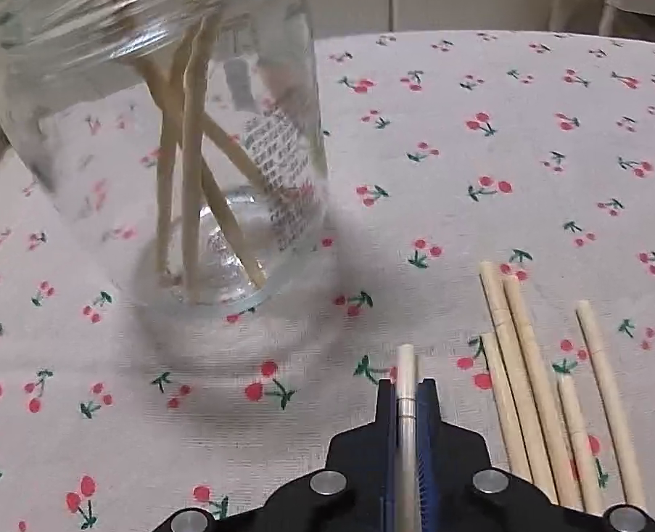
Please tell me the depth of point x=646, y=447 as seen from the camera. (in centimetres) 10.0
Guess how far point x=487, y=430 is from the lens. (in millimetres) 113
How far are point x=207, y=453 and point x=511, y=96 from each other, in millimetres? 199
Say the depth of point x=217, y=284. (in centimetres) 13.0
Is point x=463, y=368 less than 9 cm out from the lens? No.
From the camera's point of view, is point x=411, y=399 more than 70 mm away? Yes.
